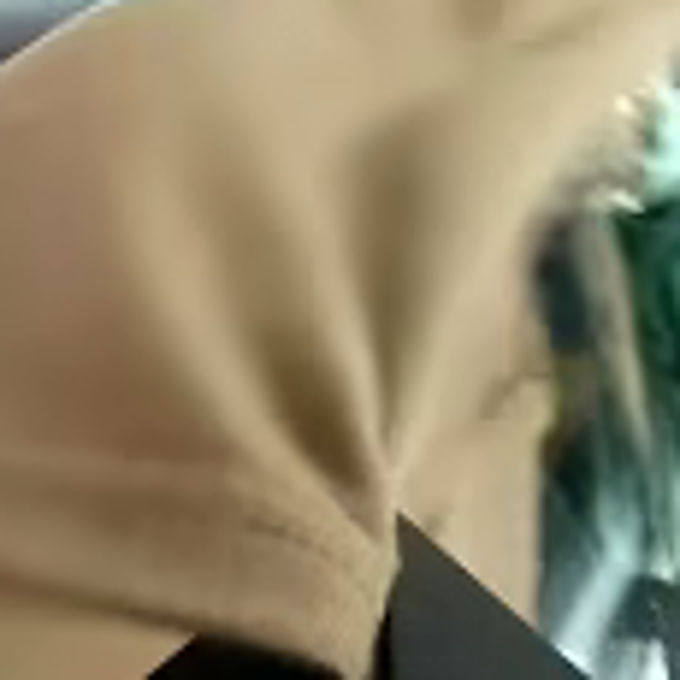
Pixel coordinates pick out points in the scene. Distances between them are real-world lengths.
Distance between the point at (612, 269) and the point at (653, 340) please
Round it.
6 cm
So is the point at (612, 269) further from the camera than 230 cm, would you say? Reply YES or NO.
NO
What distance separates the point at (606, 221) from the camera? Round it.
Around 94 cm.
What's the distance to the point at (635, 221) from the camera position? Round it.
Close to 95 cm.
How far apart are the point at (671, 233) and the point at (629, 144) in real space, point to point? Round it.
Approximately 7 cm.
